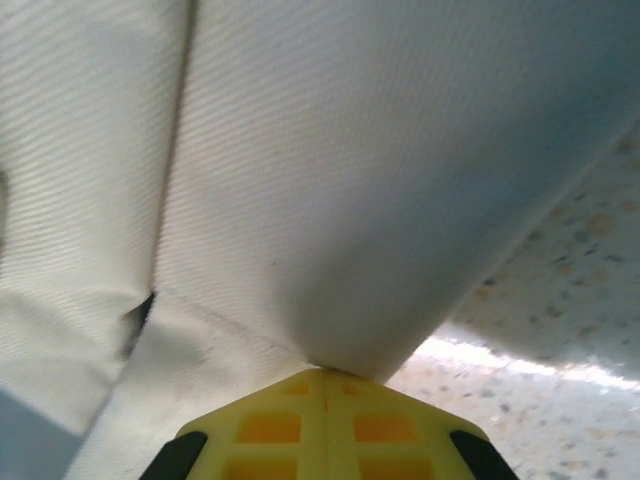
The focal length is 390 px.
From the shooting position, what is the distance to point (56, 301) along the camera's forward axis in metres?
0.089

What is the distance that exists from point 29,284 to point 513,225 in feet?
0.336

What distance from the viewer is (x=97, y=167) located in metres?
0.070

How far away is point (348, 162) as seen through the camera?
0.225 feet

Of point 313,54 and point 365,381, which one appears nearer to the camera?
point 313,54

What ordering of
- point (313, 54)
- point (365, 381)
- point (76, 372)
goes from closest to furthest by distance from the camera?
point (313, 54)
point (365, 381)
point (76, 372)

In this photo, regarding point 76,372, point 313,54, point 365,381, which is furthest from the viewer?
point 76,372

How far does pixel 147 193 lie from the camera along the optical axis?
75 millimetres

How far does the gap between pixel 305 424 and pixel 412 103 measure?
2.22 inches

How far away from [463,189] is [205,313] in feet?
0.203

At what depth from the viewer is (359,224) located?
0.244 feet

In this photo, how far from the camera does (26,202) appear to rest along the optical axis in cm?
7.2

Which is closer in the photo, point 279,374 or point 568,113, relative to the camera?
point 568,113

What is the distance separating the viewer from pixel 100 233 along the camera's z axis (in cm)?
7.7

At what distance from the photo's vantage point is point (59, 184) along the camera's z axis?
71 mm

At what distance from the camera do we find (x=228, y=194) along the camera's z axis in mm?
74

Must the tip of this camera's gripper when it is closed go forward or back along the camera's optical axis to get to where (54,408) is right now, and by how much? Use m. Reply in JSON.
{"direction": "forward", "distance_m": 0.029}

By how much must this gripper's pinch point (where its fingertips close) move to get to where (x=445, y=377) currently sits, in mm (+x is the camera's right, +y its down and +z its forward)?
(33, 2, 15)

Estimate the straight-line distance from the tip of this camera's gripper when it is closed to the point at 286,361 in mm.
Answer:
12

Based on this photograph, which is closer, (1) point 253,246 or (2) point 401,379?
(1) point 253,246

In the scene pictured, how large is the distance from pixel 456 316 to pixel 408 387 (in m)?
0.030

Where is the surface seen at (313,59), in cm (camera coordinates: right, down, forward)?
(-0.1, -2.9, 6.2)

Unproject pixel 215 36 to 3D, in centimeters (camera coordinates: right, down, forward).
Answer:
(-1.7, -3.3, 6.2)

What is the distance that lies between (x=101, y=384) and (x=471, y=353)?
0.103 meters

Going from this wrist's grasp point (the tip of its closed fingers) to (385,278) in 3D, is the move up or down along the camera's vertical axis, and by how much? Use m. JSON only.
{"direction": "up", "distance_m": 0.028}

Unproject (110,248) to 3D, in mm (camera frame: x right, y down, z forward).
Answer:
(-43, 1, 80)
